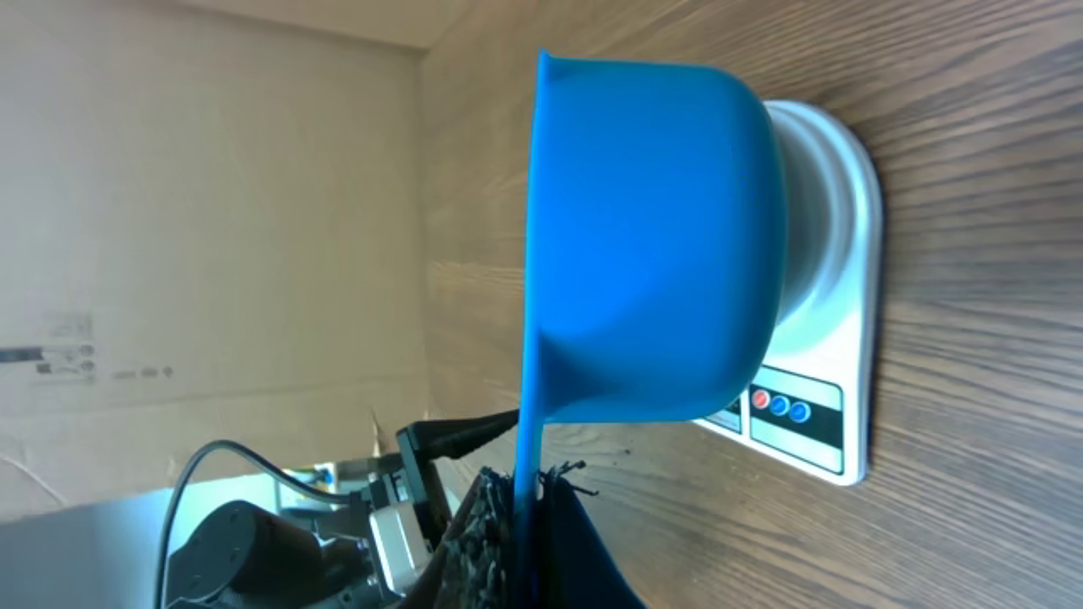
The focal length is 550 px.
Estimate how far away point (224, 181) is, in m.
0.88
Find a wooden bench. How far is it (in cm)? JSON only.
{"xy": [982, 340], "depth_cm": 25.6}
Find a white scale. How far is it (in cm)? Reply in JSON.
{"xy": [855, 254], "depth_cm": 28.5}
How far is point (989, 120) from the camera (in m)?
0.25
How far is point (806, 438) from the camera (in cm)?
32.5
